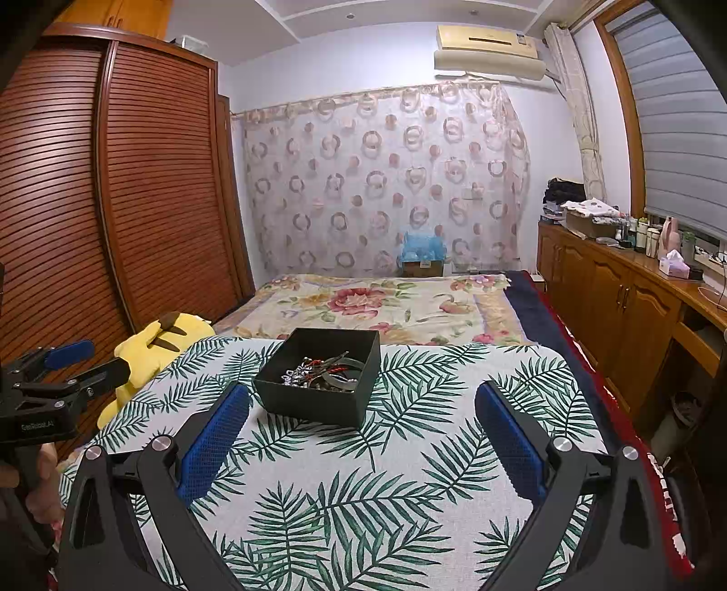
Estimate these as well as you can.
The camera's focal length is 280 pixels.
Estimate the true distance between the spot at (231,157) and the spot at (567,277). Report lengths in feet. The distance is about 8.7 feet.
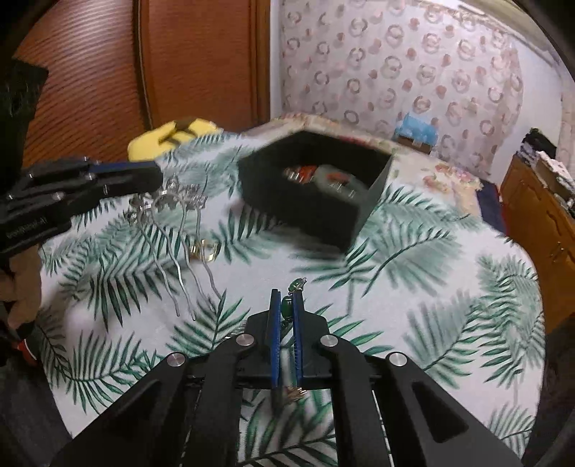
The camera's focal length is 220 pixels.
Estimate the true distance between the spot at (283,265) and the spot at (439,151). Report lengths in feet. The distance is about 6.8 feet.
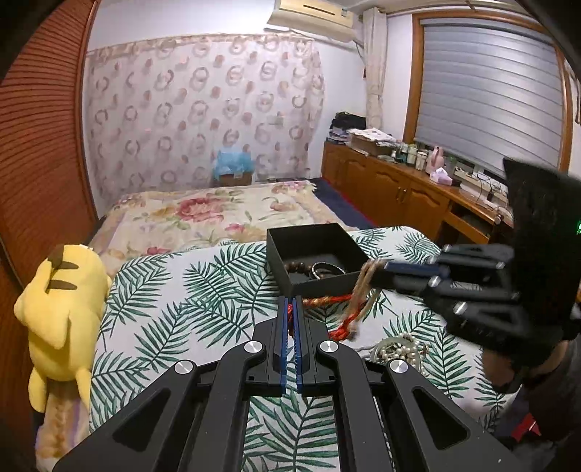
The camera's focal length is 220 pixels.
Estimate the true distance between the spot at (316,180) and the spot at (210,199). Report lengths in feet. The distance is about 2.6 feet.
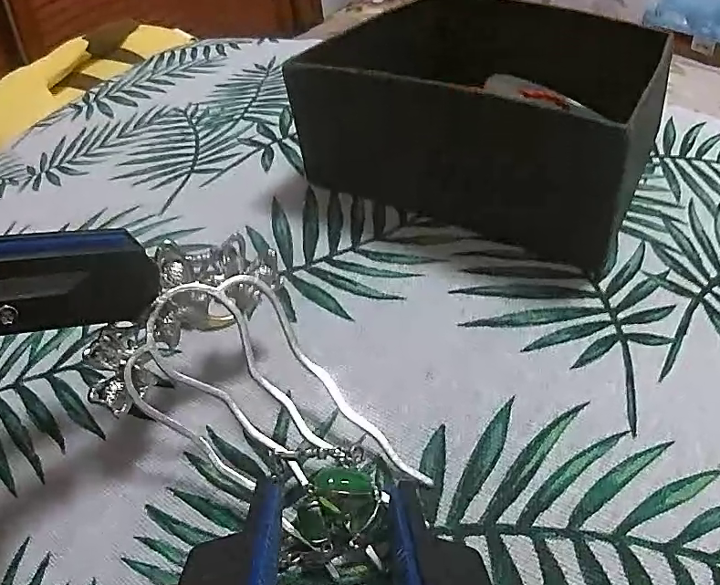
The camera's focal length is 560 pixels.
Estimate the true distance between the spot at (34,26) and the spot at (428,450). Report lengths in feet. The distance is about 3.1 feet.
